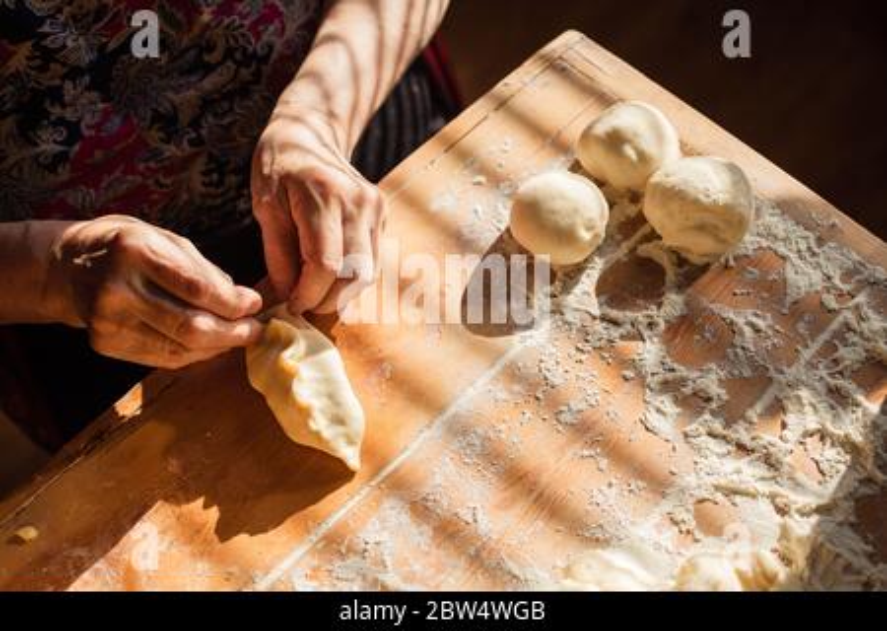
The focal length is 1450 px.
length (the white dough @ (306, 387)) (cm)	11.5
distance from camera to the white dough @ (306, 387) (cm)	97.6
width across the white dough @ (306, 387) (cm)	5.7
